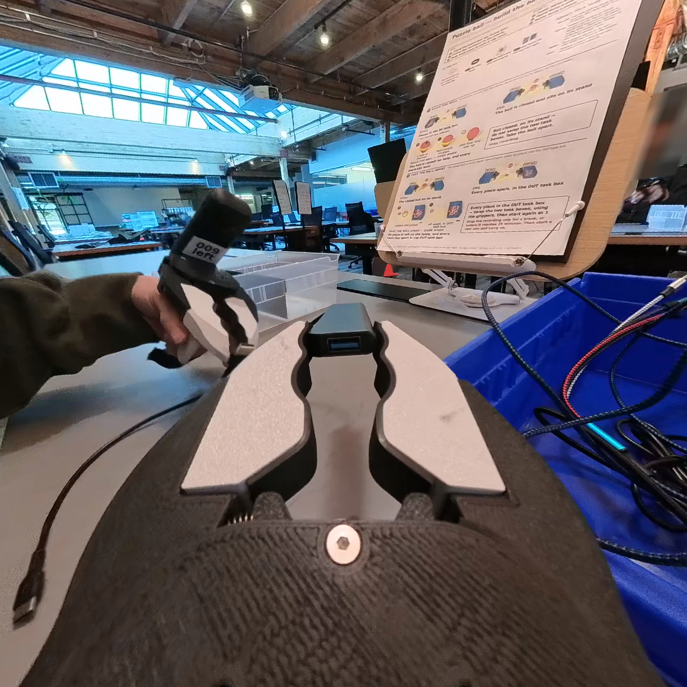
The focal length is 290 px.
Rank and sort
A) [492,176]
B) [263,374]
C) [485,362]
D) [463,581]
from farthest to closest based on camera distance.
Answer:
[492,176] → [485,362] → [263,374] → [463,581]

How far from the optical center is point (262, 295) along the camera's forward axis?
47.2cm

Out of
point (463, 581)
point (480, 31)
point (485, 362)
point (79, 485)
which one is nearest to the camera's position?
point (463, 581)

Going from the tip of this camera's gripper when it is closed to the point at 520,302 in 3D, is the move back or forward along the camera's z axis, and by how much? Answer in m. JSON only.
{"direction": "forward", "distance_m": 0.384}

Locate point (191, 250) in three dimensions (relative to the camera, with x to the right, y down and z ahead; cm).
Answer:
(-16.5, -10.1, 31.4)

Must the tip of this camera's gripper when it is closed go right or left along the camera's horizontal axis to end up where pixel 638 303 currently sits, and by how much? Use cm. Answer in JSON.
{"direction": "right", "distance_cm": 28.2}

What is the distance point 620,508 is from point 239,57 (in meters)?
6.757

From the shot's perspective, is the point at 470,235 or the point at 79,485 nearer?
the point at 79,485

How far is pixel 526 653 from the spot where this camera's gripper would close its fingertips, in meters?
0.119

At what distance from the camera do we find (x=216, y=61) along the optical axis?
453.8cm

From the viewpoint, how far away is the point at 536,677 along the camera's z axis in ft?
0.123

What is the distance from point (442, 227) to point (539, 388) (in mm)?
313

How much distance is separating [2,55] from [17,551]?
6.977 meters

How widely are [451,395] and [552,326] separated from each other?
219mm

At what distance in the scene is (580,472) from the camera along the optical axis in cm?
19.8

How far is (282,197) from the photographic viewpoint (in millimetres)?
2945

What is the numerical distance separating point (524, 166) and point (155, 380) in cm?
56.8

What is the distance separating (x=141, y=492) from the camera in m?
0.061

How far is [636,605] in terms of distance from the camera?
97 millimetres

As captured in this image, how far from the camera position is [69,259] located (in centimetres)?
231.7

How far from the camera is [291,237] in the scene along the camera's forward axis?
3.646 metres

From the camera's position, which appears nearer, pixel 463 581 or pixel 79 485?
pixel 463 581

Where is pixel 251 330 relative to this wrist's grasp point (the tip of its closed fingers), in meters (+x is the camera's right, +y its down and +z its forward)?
(-0.089, -0.005, 0.132)

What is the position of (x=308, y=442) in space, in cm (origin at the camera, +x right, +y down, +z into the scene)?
(-0.9, 2.5, 7.3)

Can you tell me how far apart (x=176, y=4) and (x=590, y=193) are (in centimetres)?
548.8

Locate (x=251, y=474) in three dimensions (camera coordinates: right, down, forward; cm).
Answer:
(-2.1, 3.0, 6.5)

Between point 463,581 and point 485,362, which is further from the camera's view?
point 485,362
